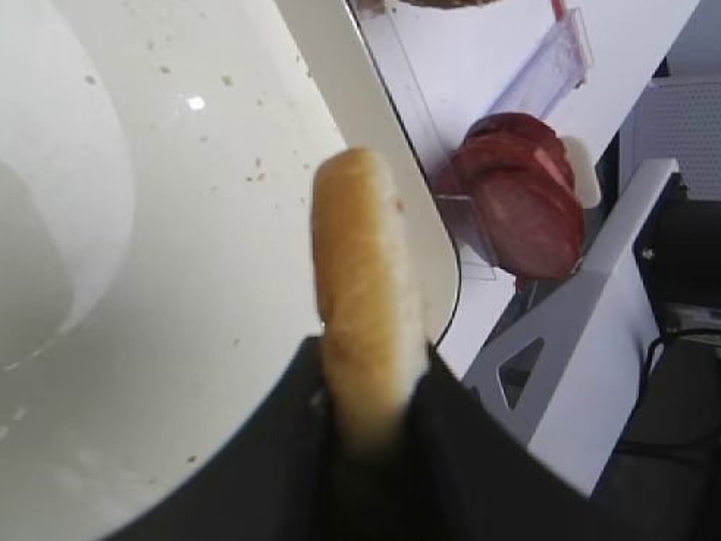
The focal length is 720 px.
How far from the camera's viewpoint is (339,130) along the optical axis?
0.280 metres

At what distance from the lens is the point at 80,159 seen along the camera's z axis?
203 millimetres

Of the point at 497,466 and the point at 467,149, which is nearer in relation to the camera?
the point at 497,466

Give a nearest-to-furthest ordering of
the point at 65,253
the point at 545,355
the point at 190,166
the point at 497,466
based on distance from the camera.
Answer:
the point at 497,466 → the point at 65,253 → the point at 190,166 → the point at 545,355

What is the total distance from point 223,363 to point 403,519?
15.8 centimetres

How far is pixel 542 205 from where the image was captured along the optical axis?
27.8 cm

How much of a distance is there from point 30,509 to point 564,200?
0.205 meters

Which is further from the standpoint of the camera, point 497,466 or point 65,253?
point 65,253

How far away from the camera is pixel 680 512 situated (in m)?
2.920

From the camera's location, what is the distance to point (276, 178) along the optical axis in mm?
258

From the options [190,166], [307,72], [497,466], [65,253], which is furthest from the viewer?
[307,72]

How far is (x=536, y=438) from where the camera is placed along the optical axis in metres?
0.503

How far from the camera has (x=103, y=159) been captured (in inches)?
8.20

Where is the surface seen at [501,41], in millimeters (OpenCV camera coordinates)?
(72, -116, 360)

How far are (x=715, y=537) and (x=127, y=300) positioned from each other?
3.319 metres

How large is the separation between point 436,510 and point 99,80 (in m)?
0.174

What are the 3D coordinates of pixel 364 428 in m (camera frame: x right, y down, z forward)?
(0.001, 0.021, 0.099)

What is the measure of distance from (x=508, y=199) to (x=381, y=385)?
7.89 inches

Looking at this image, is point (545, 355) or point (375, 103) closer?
point (375, 103)

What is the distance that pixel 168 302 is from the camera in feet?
0.754

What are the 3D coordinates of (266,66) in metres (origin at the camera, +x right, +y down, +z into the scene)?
(-0.033, -0.071, 0.249)

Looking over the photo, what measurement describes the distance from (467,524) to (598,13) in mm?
431

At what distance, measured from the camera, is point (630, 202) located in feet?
1.537
